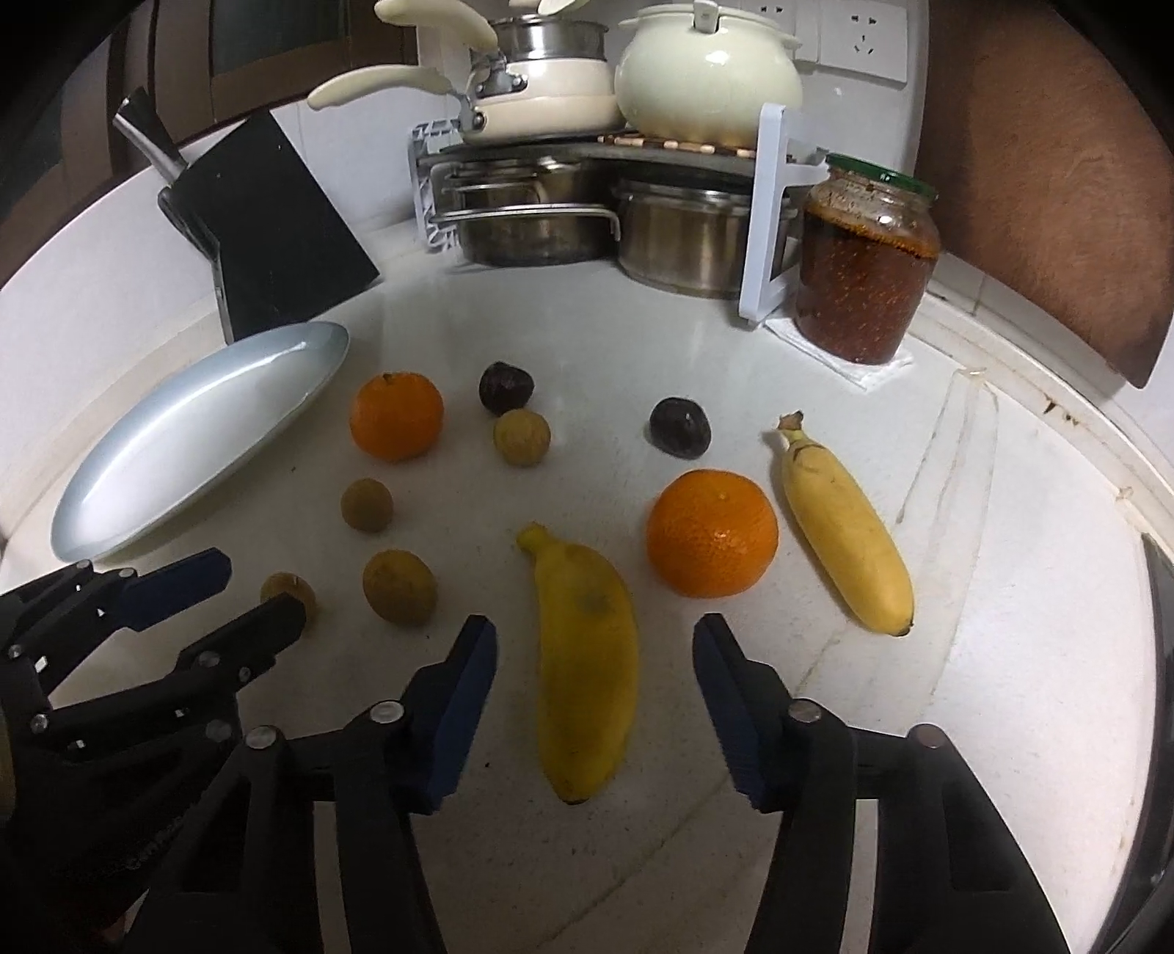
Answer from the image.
viewer distance to the plate (metres) = 0.260
the small brown fruit @ [519, 432] width estimate (metres) = 0.026
est. distance the plate @ [226, 405] to the small brown fruit @ [519, 432] (metres) = 0.265
the small brown fruit @ [519, 432] depth (from camera) (metres) = 0.196
